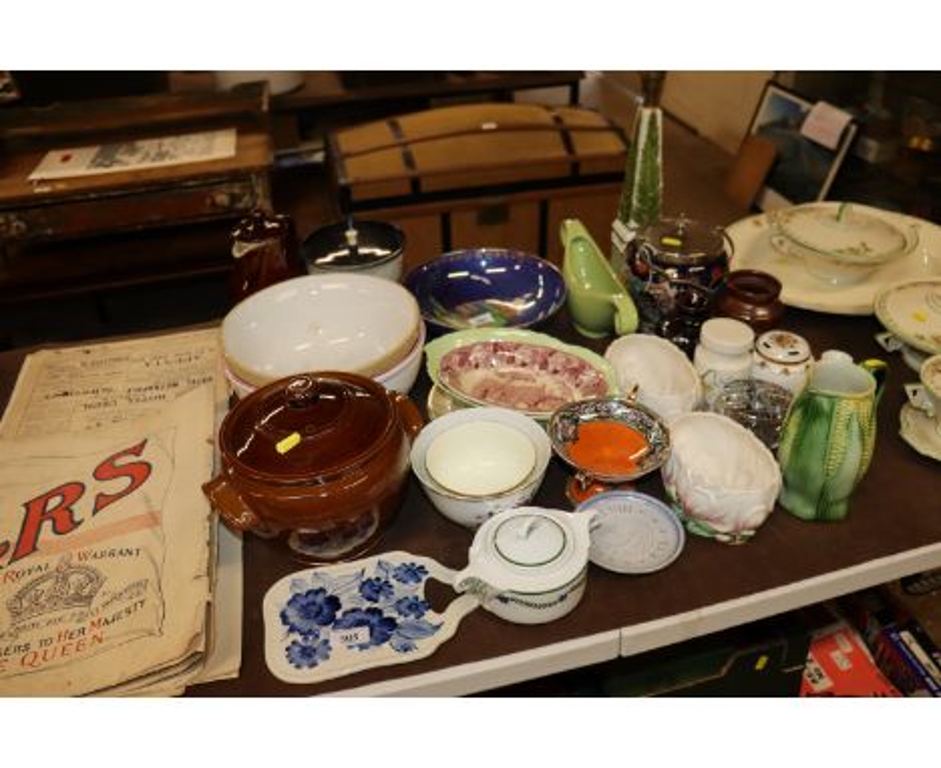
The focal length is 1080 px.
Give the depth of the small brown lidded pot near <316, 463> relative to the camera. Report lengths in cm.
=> The depth is 117.8 cm.
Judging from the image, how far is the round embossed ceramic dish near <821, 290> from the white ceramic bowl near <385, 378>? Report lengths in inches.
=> Somewhere around 27.7 in.
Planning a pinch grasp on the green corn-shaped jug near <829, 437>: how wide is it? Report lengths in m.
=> Looks like 0.105 m.
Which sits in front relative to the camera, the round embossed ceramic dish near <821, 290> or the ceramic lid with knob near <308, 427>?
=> the ceramic lid with knob
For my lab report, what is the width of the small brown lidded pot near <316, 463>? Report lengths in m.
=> I'd estimate 0.248 m.
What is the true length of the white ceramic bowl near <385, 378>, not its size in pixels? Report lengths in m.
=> Approximately 0.243 m.
